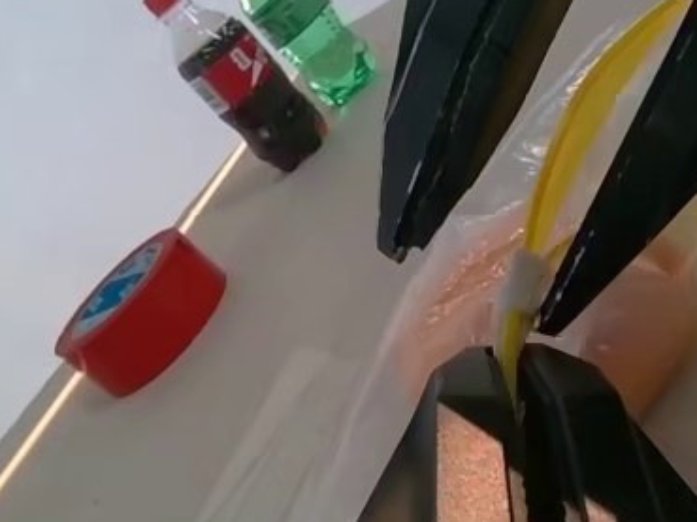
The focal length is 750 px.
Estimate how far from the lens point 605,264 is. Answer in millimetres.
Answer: About 98 mm.
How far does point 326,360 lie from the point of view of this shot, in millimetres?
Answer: About 319 mm.
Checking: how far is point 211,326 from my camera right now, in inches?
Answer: About 17.9 in.
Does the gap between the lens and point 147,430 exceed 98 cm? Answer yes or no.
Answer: No.
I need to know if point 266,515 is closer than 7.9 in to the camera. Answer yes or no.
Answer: No.
